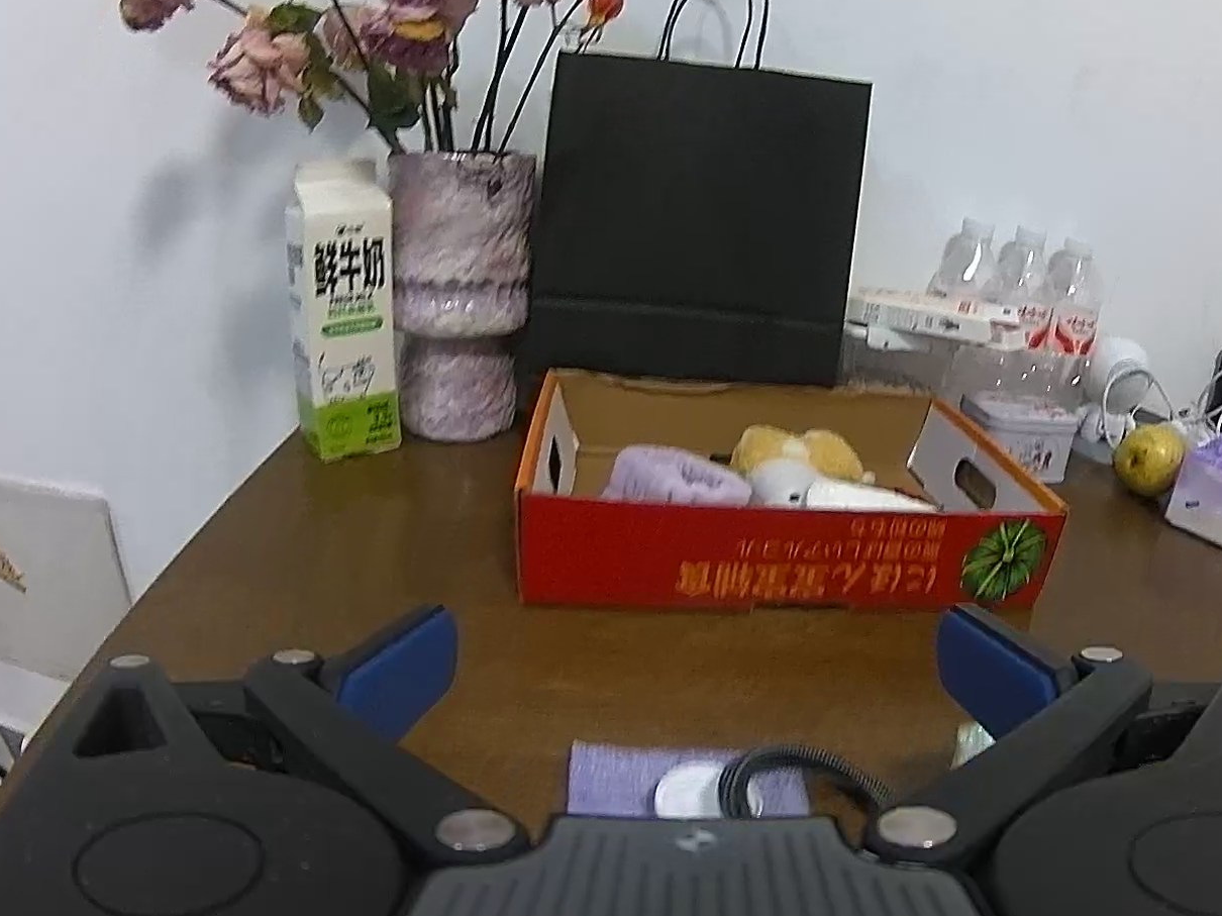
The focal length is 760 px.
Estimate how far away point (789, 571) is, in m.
0.411
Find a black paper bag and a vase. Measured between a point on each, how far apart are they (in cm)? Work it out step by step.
Black paper bag: at (699, 196), depth ≈ 56.8 cm
Vase: at (463, 209), depth ≈ 53.7 cm
Offset in the image plane ≈ 18.0 cm
Depth offset = 56.8 − 53.7 = 3.1 cm
Total distance = √(offset in the image plane² + depth offset²) = √(18.0² + 3.1²) = 18.3 cm
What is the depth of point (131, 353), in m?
0.657
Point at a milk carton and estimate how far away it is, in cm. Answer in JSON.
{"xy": [339, 218], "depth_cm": 49.7}
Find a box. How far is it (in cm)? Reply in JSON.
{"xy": [991, 542], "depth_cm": 42.0}
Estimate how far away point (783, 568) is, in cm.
41.0
